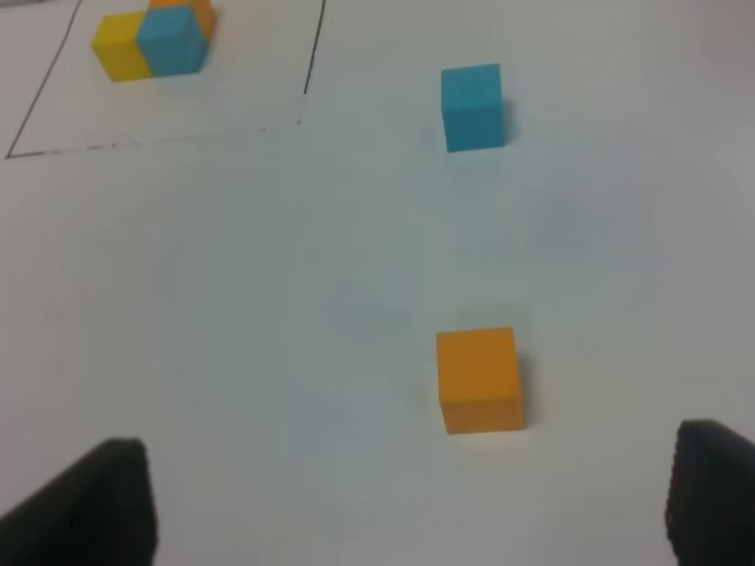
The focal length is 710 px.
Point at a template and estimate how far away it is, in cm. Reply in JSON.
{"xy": [155, 39], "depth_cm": 59.5}
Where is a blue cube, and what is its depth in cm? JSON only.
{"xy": [472, 106], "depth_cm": 46.8}
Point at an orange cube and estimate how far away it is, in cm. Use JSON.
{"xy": [480, 377], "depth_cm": 35.4}
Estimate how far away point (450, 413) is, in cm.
35.8
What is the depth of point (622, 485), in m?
0.342
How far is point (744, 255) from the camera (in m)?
0.405
